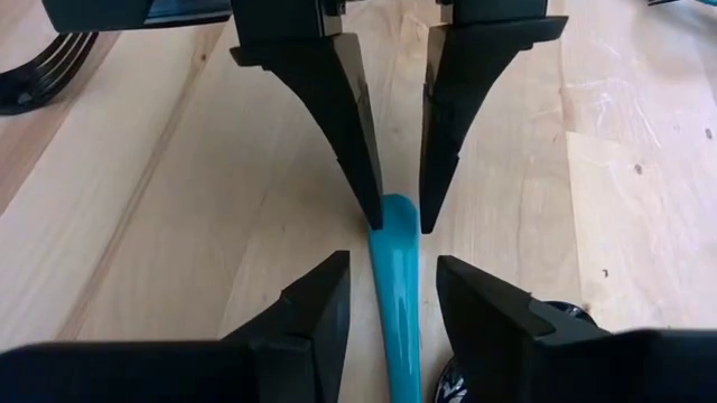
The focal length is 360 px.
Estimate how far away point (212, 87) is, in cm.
17.4
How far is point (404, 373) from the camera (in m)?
0.12
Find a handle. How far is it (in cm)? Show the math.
Pixel: (394, 215)
Opposite edges: (377, 298), (419, 298)
Apparent size = 419 - 377 = 42 px
True size ≈ 1.6 cm
Depth = focal length * true size / apparent size = 360 * 1.6 / 42 = 13.7 cm
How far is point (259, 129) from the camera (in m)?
0.17
